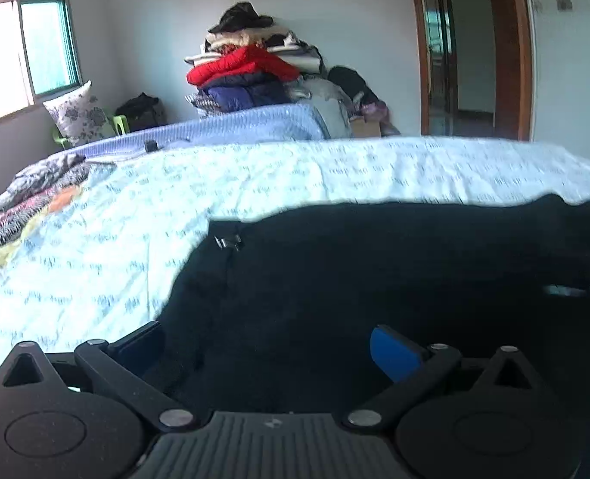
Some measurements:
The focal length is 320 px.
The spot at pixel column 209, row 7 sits 213.3 centimetres from the camera.
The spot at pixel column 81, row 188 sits 67.8 centimetres from the camera.
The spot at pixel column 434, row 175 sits 52.7 centimetres from the camera.
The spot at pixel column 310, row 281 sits 30.6 centimetres from the camera.
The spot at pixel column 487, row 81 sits 313.1 centimetres from the camera.
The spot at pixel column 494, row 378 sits 7.2 centimetres from the camera.
